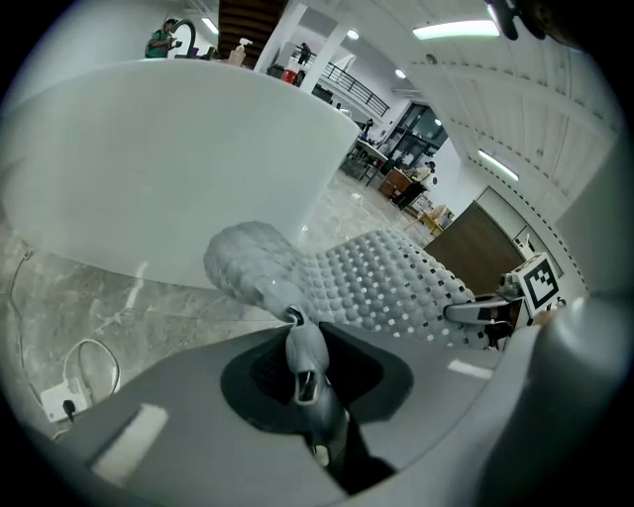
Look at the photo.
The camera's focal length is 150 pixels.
<question>Check whether the distance from the camera to pixel (188, 214) exceeds 7 in. Write 1 for yes and 0 for no.</question>
<answer>1</answer>
<question>What distance separates pixel (282, 211) from the camera?</question>
<answer>I'd say 11.3 in.</answer>
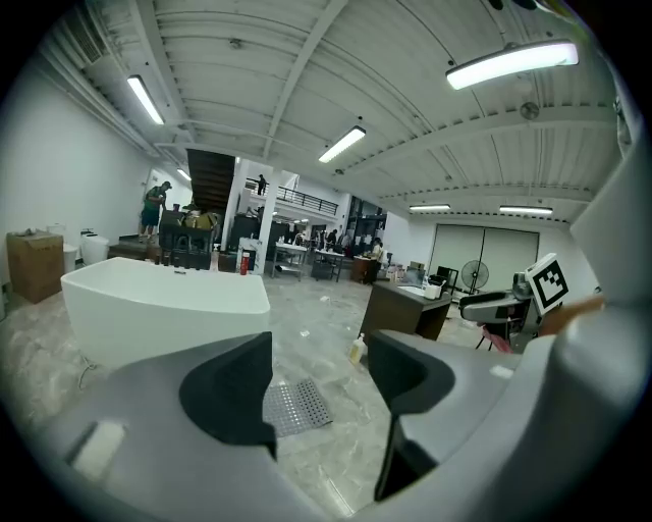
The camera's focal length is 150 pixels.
<question>Check whether the distance from the camera to pixel (290, 145) exceeds 52 in. Write 1 for yes and 0 for no.</question>
<answer>1</answer>
<question>What distance separates pixel (233, 125) from the camera?</question>
<answer>I'd say 83.1 in.</answer>
